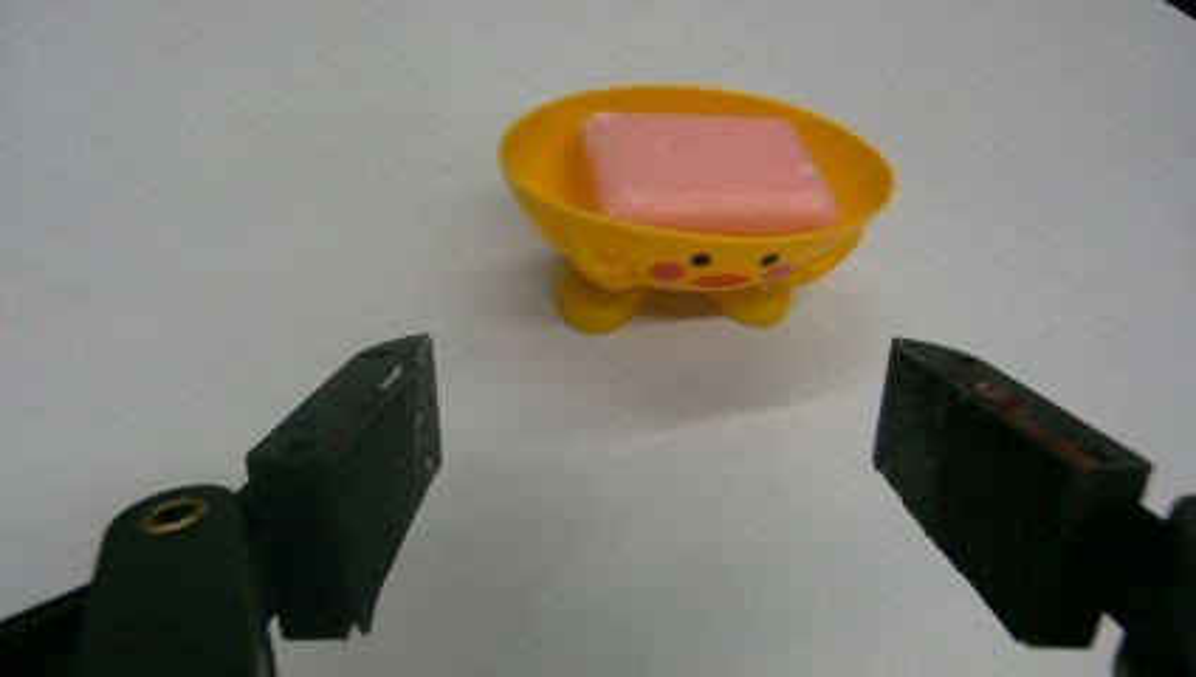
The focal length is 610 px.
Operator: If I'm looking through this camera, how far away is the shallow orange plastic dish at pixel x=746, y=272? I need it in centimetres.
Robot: 18
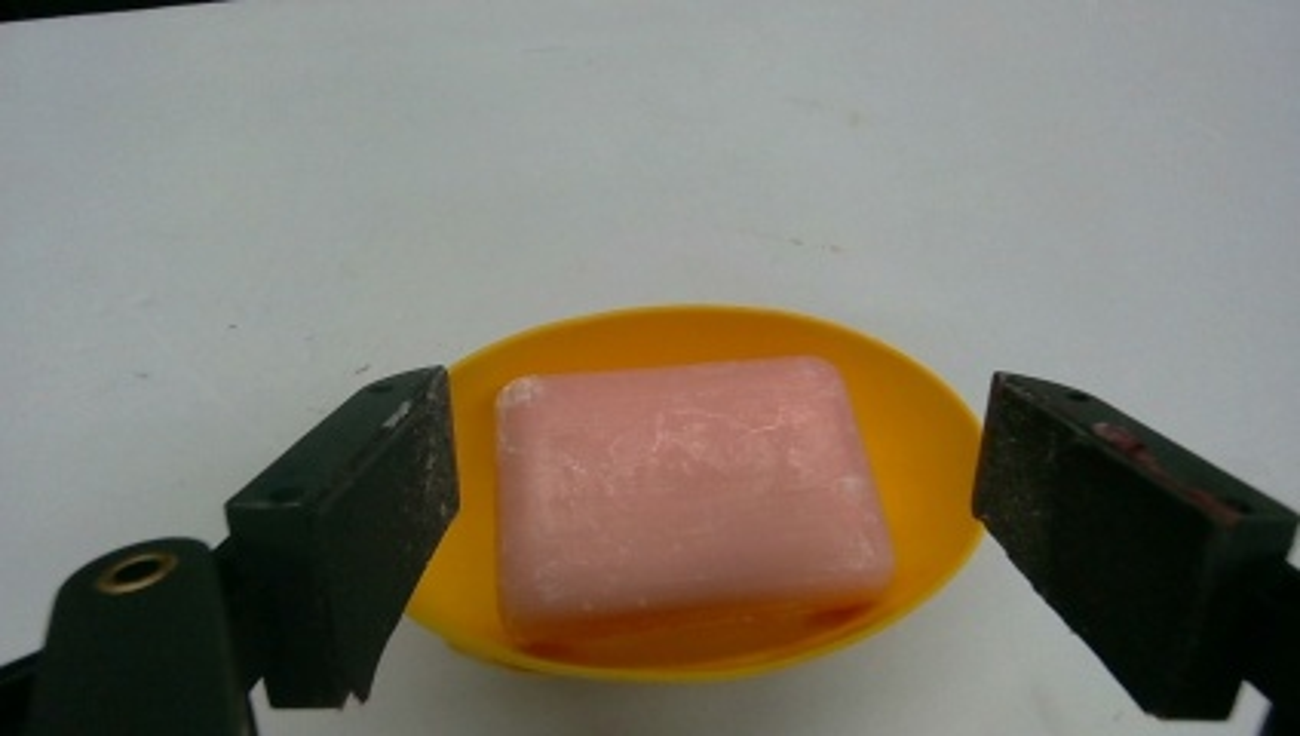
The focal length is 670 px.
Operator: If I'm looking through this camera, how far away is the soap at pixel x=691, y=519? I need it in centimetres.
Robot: 13
